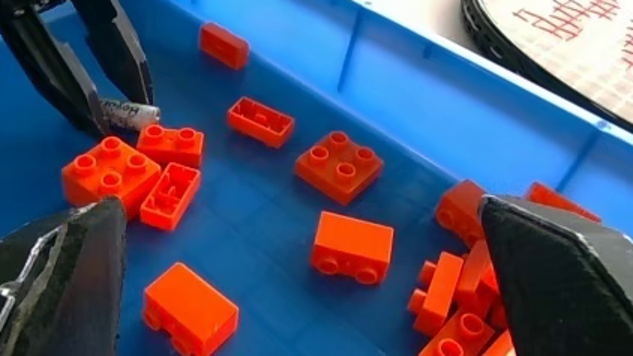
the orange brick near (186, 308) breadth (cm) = 2
